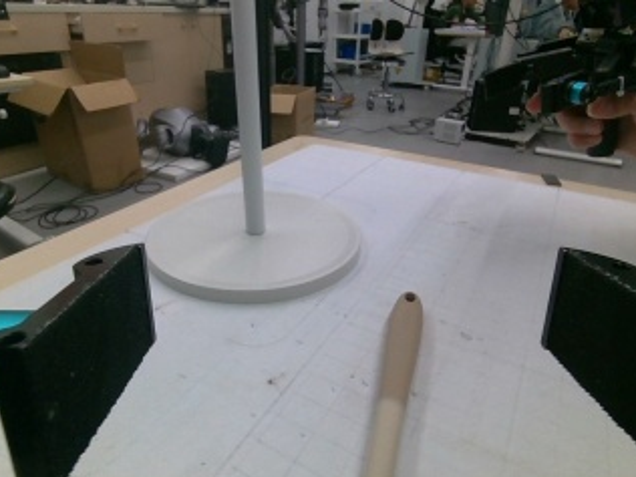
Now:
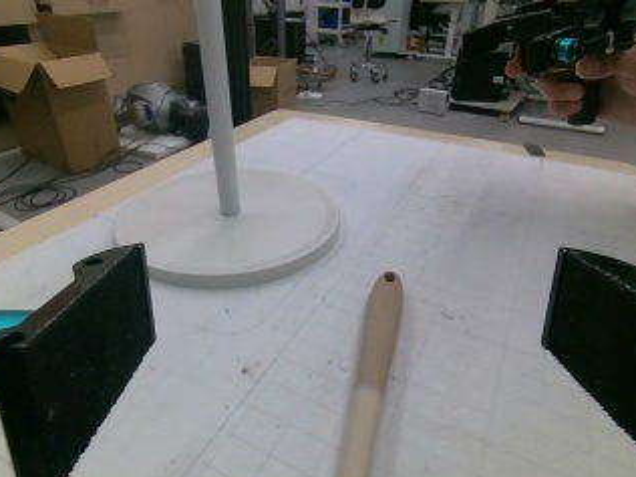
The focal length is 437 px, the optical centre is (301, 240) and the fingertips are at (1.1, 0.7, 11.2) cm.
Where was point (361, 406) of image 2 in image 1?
[383, 417]
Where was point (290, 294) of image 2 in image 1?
[314, 311]
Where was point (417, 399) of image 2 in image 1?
[437, 414]
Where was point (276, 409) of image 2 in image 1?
[301, 418]
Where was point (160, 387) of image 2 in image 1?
[189, 394]
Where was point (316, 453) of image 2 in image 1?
[340, 462]
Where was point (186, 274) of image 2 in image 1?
[213, 289]
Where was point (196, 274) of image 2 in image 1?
[222, 289]
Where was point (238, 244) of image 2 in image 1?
[263, 262]
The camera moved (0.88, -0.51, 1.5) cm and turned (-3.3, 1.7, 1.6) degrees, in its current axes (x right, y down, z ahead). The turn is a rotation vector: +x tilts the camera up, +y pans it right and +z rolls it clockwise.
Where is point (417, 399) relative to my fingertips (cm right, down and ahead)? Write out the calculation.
In image 1: (437, 414)
Lens distortion: small
With the camera's turn undone = (437, 414) rotated by (3.3, -1.7, -1.6) degrees = (425, 381)
Shift in y = 381 - 399 = -18 px
Pixels from centre = 381 - 240 = 141 px
Depth = (focal length × move down - pixels from centre × move ahead) / shift = (437 × (-0.51) - 141 × 1.5) / (-18) = (-222.87 - 211.5) / (-18) = -434.37 / (-18) = 24.1 cm
Right of the camera = (x - centre x) × depth / focal length = (417 - 301) × 24.1 / 437 = 6.4 cm
Down from the camera = (y - centre y) × depth / focal length = (399 - 240) × 24.1 / 437 = 8.8 cm
From the fingertips = (right, down, depth) - fingertips = (6.4, 8.8, 24.1) - (1.1, 0.7, 11.2) = (5.3, 8.1, 12.9) cm
If I closed now, would that point be between the fingertips? no
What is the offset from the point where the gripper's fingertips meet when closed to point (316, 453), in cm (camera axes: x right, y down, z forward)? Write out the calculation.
In image 1: (340, 462)
Lens distortion: small
With the camera's turn undone = (340, 462) rotated by (3.3, -1.7, -1.6) degrees = (332, 430)
Shift in y = 430 - 453 = -23 px
Pixels from centre = 430 - 240 = 190 px
Depth = (focal length × move down - pixels from centre × move ahead) / shift = (437 × (-0.51) - 190 × 1.5) / (-23) = (-222.87 - 285) / (-23) = -507.87 / (-23) = 22.1 cm
Right of the camera = (x - centre x) × depth / focal length = (316 - 301) × 22.1 / 437 = 0.8 cm
Down from the camera = (y - centre y) × depth / focal length = (453 - 240) × 22.1 / 437 = 10.8 cm
From the fingertips = (right, down, depth) - fingertips = (0.8, 10.8, 22.1) - (1.1, 0.7, 11.2) = (-0.3, 10.1, 10.9) cm
If I closed now, would that point be between the fingertips? no
